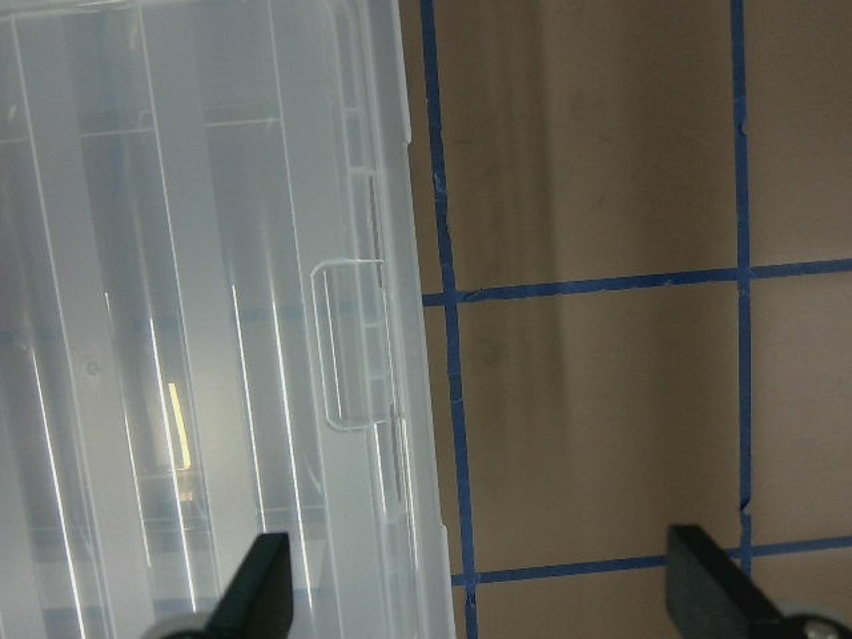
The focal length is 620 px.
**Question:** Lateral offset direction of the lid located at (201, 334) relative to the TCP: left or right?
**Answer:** It's left for the lid located at (201, 334).

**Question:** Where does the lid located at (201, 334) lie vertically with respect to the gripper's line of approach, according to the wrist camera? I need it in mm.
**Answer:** Jog 16 mm up.

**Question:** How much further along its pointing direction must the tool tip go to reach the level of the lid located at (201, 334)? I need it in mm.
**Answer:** Still 302 mm.

